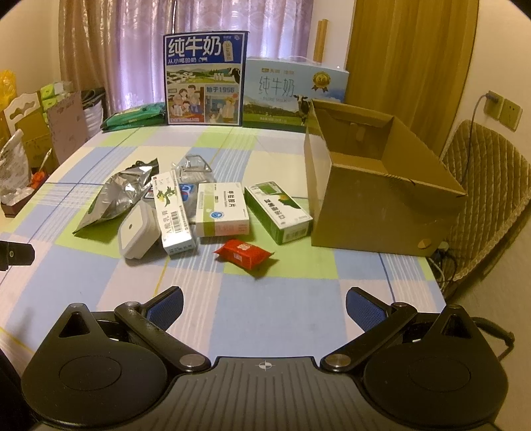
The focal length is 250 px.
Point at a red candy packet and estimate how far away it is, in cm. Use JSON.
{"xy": [246, 255], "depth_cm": 28.6}
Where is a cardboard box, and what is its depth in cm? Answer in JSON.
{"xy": [222, 214], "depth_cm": 32.3}
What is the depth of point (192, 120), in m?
0.634
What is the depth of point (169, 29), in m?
1.050
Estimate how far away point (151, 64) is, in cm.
121.0
